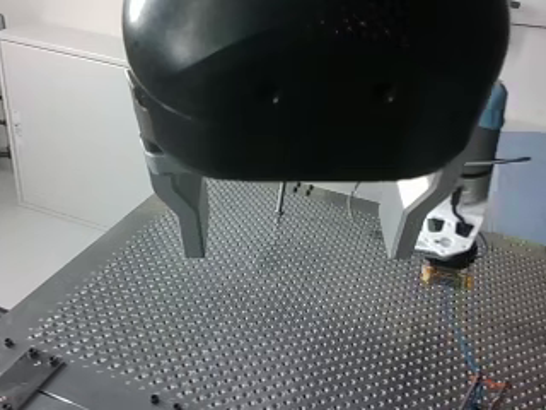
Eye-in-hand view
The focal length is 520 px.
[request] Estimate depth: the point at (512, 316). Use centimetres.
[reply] 85.5cm
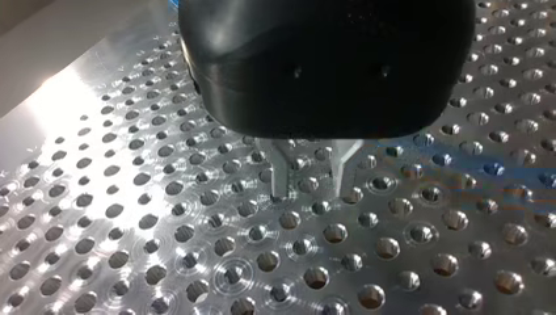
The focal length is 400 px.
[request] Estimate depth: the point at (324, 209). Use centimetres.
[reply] 16.6cm
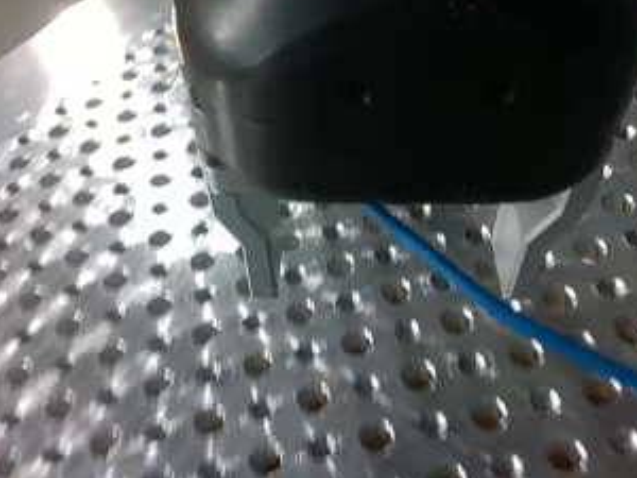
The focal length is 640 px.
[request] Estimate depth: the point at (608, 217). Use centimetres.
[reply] 18.9cm
